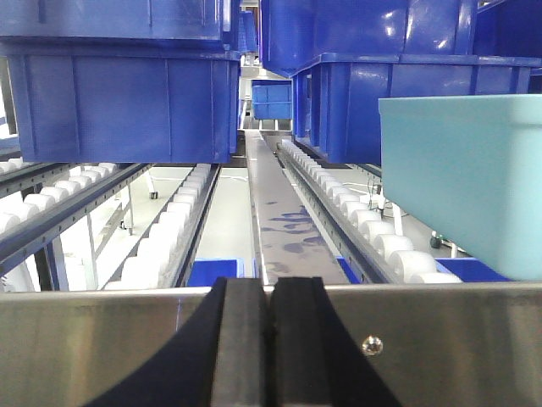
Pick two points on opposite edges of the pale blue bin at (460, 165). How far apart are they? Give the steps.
Real size: about 10.7 cm
Edges: (460, 96), (460, 247)
Size in the image = 247 - 96 = 151 px
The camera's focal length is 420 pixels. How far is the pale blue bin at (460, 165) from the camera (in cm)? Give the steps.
Depth = focal length * real size / size in the image = 420 * 10.7 / 151 = 29.8 cm
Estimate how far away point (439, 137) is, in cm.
33.6
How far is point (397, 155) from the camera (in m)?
0.425
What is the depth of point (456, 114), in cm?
30.3
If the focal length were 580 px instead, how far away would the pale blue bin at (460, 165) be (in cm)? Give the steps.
Depth = focal length * real size / size in the image = 580 * 10.7 / 151 = 41.1 cm
